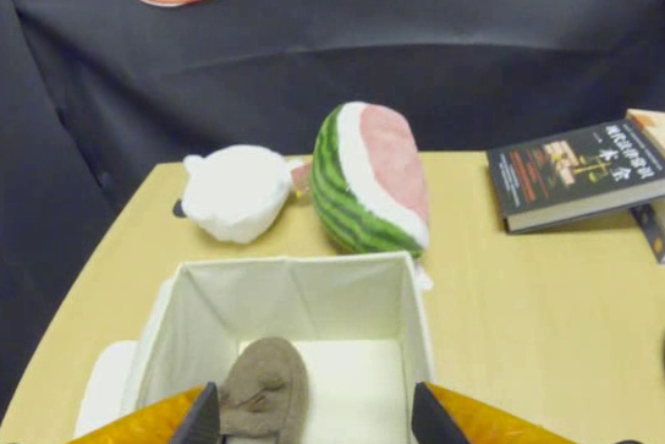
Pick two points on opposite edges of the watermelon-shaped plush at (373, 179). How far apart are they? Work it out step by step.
Physical size ≈ 13.7 cm
Edges: (311, 179), (423, 179)
Apparent size = 423 - 311 = 112 px
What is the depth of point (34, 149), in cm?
71.8
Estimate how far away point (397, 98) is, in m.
0.730
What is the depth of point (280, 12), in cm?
63.3
